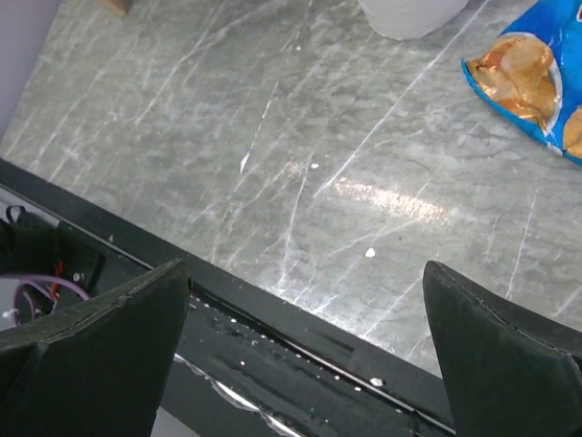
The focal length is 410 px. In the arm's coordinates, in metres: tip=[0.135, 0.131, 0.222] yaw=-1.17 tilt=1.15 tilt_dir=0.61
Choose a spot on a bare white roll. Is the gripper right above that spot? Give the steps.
Bare white roll: at (405, 5)
Going straight down, the gripper lands at: (429, 297)
Error right in the image ~ 0.005 m (measured in the arm's xy plane; from this camera angle, the point appears left of the landing spot)
Error up in the image ~ 0.247 m
Image right, in the arm's axes = (cos(yaw), sin(yaw)) = (cos(-1.17), sin(-1.17)) = (0.390, -0.921)
Image up, in the arm's axes = (-sin(yaw), cos(yaw)) = (0.921, 0.390)
Move = error right * image right + error up * image up = 0.005 * (0.390, -0.921) + 0.247 * (0.921, 0.390) = (0.229, 0.092) m
Goal = tip + move = (0.135, 0.131) + (0.229, 0.092) = (0.364, 0.223) m
Length of the move = sqrt(0.229**2 + 0.092**2) = 0.247 m
Lined up (within 0.02 m)? 0.247 >= 0.02, so no
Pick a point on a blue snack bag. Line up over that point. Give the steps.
Blue snack bag: at (563, 71)
Going straight down, the gripper lands at: (429, 297)
Error right in the image ~ 0.115 m
Error up in the image ~ 0.164 m
Image right, in the arm's axes = (cos(yaw), sin(yaw)) = (cos(-1.17), sin(-1.17)) = (0.390, -0.921)
Image up, in the arm's axes = (-sin(yaw), cos(yaw)) = (0.921, 0.390)
Move = error right * image right + error up * image up = 0.115 * (0.390, -0.921) + 0.164 * (0.921, 0.390) = (0.196, -0.042) m
Goal = tip + move = (0.135, 0.131) + (0.196, -0.042) = (0.331, 0.089) m
Length of the move = sqrt(0.196**2 + (-0.042)**2) = 0.200 m
Lined up to begin with (within 0.02 m)? 0.200 >= 0.02, so no
